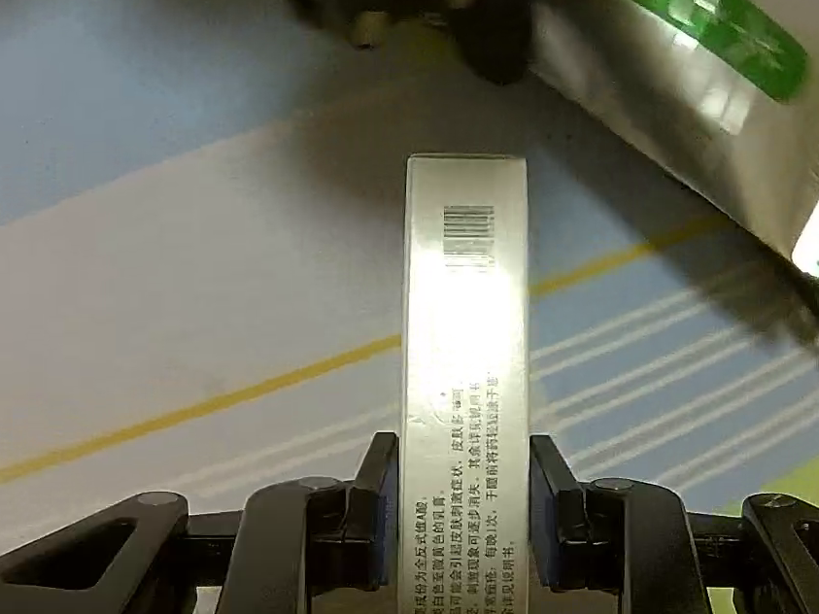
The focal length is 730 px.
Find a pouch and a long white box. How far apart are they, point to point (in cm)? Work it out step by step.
Pouch: pixel (698, 35), depth ≈ 15.6 cm
Long white box: pixel (464, 307), depth ≈ 12.3 cm
Offset across the image ≈ 8.2 cm
Depth offset = 15.6 − 12.3 = 3.3 cm
Straight-line distance = √(offset across the image² + depth offset²) = √(8.2² + 3.3²) = 8.8 cm
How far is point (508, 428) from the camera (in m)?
0.12
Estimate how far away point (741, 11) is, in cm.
15.1
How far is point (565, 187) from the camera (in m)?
0.19
